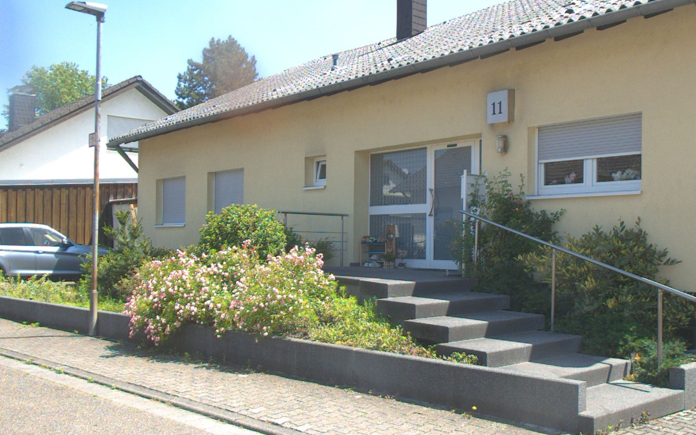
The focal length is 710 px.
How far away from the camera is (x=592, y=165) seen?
11.6 m

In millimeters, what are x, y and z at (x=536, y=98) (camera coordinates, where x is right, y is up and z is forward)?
(2665, 1598, 9974)

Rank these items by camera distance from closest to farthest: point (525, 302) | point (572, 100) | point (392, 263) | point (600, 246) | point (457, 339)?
point (457, 339)
point (600, 246)
point (525, 302)
point (572, 100)
point (392, 263)

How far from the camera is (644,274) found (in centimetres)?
838

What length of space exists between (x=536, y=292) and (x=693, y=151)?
244 cm

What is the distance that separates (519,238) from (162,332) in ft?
15.8

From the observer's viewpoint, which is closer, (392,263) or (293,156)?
(392,263)

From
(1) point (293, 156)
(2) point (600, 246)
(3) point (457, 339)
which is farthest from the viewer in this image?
(1) point (293, 156)

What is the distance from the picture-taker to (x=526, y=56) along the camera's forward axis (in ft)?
33.2

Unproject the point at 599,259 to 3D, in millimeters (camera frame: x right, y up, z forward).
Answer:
(2941, -472, 8219)

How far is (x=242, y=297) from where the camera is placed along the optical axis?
8.65 metres

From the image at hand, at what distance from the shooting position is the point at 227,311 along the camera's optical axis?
862 centimetres

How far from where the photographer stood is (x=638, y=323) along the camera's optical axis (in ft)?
24.3

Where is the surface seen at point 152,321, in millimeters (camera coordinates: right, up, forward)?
(-2508, -1273, 9110)

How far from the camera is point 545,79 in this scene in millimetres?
9853

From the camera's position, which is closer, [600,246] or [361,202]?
[600,246]

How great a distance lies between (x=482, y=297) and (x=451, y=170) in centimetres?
367

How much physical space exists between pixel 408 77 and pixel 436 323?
5612mm

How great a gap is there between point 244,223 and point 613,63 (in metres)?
5.66

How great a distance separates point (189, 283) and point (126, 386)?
6.57 ft

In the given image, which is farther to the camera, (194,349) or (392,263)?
(392,263)

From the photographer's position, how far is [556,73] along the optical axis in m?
9.71

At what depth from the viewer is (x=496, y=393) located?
6111mm
